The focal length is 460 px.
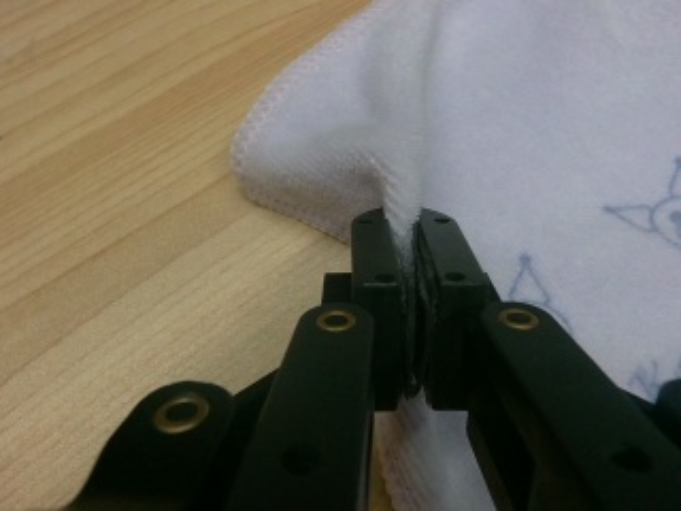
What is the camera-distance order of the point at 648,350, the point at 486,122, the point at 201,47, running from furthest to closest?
the point at 201,47 > the point at 486,122 > the point at 648,350

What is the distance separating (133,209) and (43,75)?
0.055 metres

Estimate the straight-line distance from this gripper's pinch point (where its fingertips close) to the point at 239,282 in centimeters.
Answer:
4.2

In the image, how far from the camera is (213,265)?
0.386 ft

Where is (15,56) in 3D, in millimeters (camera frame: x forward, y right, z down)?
(143, -96, -59)

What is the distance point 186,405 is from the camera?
0.063 metres

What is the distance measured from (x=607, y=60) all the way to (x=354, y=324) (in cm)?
11.6

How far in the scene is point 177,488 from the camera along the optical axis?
5.1 cm

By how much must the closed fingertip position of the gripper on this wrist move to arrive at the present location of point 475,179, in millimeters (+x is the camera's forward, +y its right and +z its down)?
(2, 17, -21)

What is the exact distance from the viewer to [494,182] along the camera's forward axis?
0.369 ft

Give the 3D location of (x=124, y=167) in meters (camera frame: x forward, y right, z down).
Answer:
(0.128, -0.058, -0.024)

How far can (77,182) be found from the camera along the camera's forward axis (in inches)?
5.01

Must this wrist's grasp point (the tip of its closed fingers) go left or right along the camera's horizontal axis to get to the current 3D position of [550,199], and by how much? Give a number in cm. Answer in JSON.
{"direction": "right", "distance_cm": 3.5}

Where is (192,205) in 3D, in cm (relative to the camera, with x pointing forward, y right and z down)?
(12.4, -3.9, -1.3)

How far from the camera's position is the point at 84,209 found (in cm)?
12.4

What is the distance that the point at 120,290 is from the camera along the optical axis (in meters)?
0.116

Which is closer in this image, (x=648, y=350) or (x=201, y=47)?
(x=648, y=350)

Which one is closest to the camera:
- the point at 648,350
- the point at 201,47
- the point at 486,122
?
the point at 648,350

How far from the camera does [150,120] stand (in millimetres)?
133

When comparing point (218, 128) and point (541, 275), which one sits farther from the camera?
point (218, 128)

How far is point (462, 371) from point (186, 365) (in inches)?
2.54

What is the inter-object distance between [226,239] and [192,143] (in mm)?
31

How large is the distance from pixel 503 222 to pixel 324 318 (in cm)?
5.6

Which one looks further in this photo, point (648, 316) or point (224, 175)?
point (224, 175)

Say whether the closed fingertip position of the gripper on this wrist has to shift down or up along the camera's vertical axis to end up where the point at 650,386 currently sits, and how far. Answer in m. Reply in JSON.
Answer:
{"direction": "down", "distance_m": 0.025}

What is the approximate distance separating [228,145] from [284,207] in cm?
3.1

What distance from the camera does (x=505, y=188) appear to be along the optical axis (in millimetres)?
111
